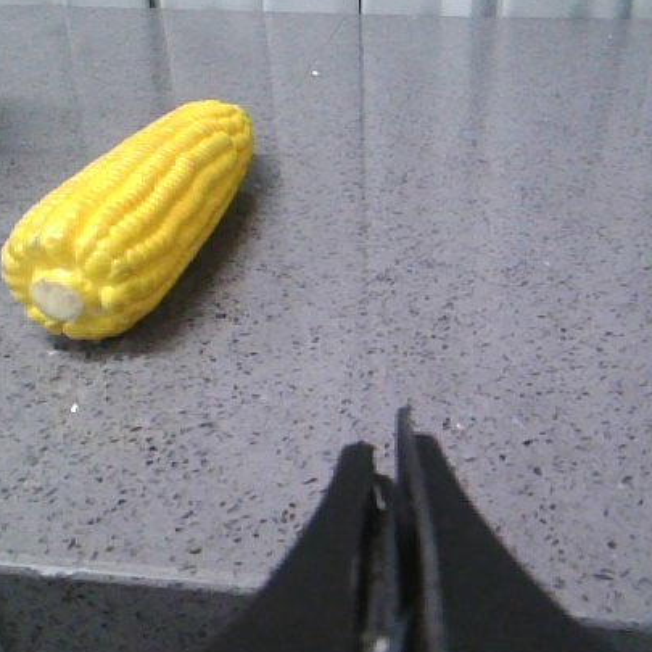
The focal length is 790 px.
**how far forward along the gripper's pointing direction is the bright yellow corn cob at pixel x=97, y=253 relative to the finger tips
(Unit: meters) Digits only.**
0.138

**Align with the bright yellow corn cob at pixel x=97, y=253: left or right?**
left

